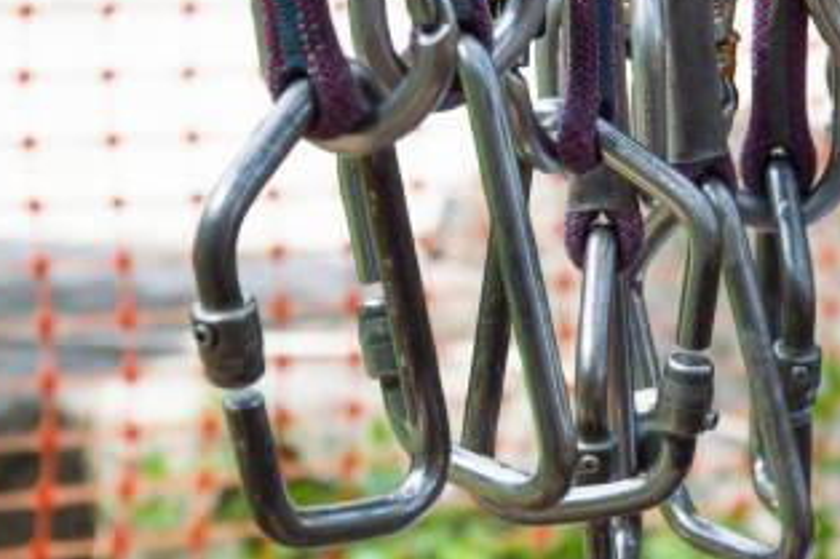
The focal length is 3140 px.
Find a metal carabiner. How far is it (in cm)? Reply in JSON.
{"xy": [247, 359], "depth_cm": 75.1}
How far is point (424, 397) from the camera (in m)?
0.788
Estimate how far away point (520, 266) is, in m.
0.790
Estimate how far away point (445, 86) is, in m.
0.760
